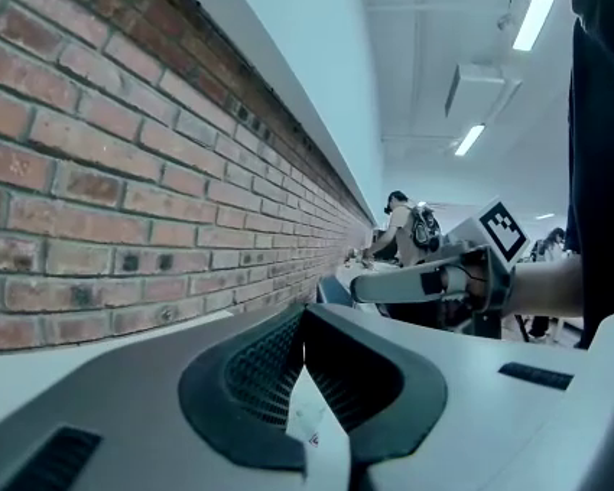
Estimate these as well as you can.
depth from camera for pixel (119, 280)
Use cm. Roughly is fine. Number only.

33

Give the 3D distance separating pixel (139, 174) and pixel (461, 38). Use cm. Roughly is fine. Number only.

313

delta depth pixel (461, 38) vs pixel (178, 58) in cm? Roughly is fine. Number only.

111

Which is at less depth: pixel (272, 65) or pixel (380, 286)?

pixel (380, 286)

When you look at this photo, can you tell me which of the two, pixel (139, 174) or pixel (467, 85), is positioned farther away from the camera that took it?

pixel (467, 85)

